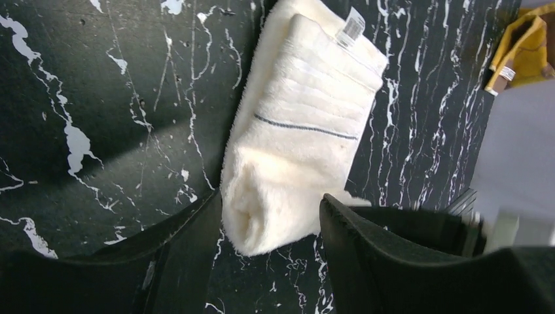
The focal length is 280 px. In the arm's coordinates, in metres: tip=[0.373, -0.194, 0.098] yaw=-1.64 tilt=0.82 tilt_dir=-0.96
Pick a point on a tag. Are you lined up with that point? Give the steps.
Tag: pixel (355, 24)
Going straight down, the gripper lands at: (200, 152)
Offset right in the picture ≈ 0.142 m
Offset up in the picture ≈ 0.088 m
Picture right, in the arm's axes = (cos(yaw), sin(yaw)) = (cos(-1.64), sin(-1.64)) = (-0.069, -0.998)
Picture up, in the arm's axes = (-sin(yaw), cos(yaw)) = (0.998, -0.069)
Move = offset right * picture right + offset up * picture up = 0.142 * (-0.069, -0.998) + 0.088 * (0.998, -0.069) = (0.078, -0.148) m
Target = tip + move = (0.373, -0.194) + (0.078, -0.148) = (0.451, -0.342) m
Length of the move = sqrt(0.078^2 + (-0.148)^2) = 0.167 m
Lined up (within 0.02 m)? 0.167 >= 0.02, so no
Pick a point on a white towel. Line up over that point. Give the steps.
White towel: pixel (315, 82)
Going straight down, the gripper lands at: (200, 152)
Offset right in the picture ≈ 0.087 m
Offset up in the picture ≈ 0.045 m
Picture right, in the arm's axes = (cos(yaw), sin(yaw)) = (cos(-1.64), sin(-1.64)) = (-0.069, -0.998)
Picture up, in the arm's axes = (-sin(yaw), cos(yaw)) = (0.998, -0.069)
Move = offset right * picture right + offset up * picture up = 0.087 * (-0.069, -0.998) + 0.045 * (0.998, -0.069) = (0.039, -0.090) m
Target = tip + move = (0.373, -0.194) + (0.039, -0.090) = (0.412, -0.284) m
Length of the move = sqrt(0.039^2 + (-0.090)^2) = 0.098 m
Lined up to begin with (within 0.02 m)? 0.098 >= 0.02, so no
